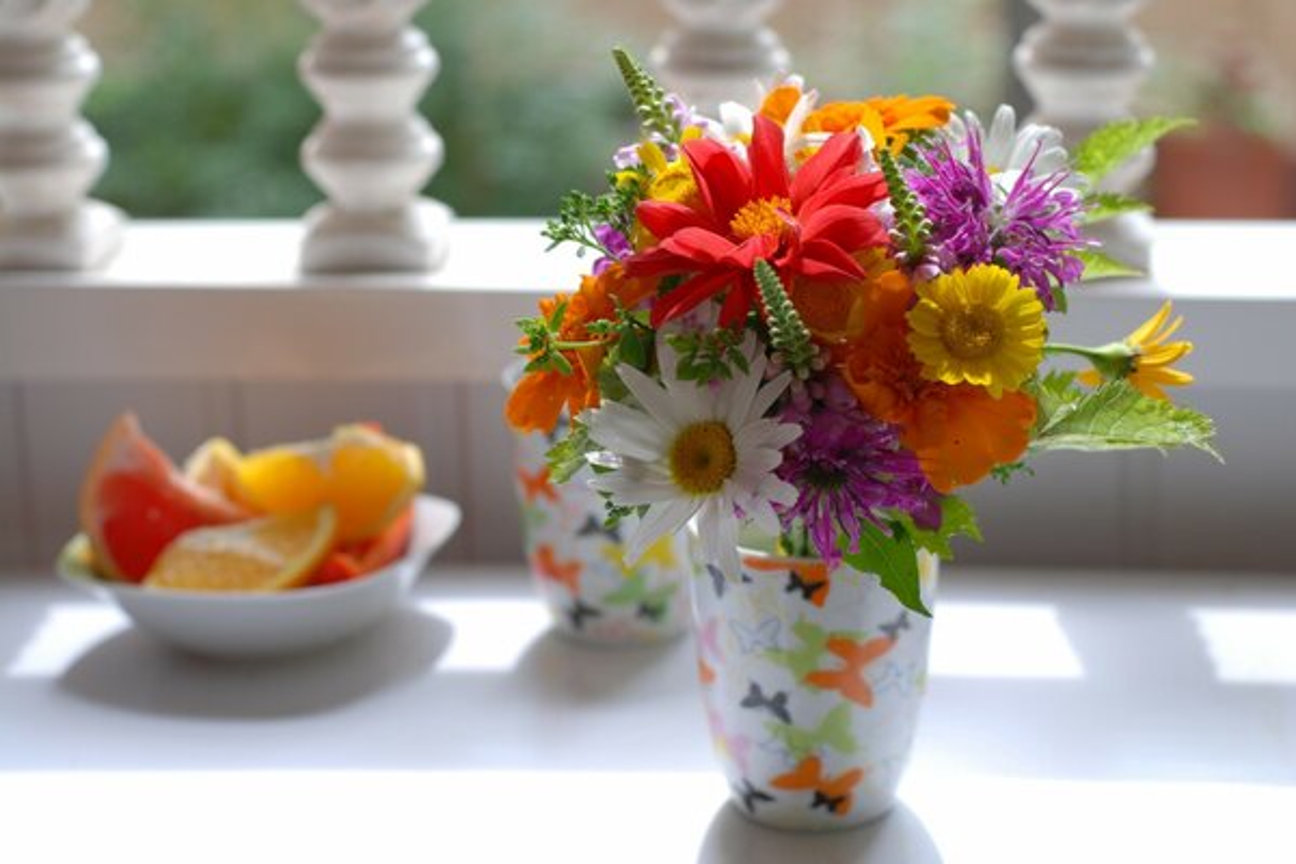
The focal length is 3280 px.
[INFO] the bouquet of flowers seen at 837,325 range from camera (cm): 113
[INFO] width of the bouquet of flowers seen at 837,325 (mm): 225
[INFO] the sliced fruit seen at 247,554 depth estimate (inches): 56
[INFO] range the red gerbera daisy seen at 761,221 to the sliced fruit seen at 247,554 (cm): 37
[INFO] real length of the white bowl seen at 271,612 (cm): 17
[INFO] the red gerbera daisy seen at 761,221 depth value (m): 1.14
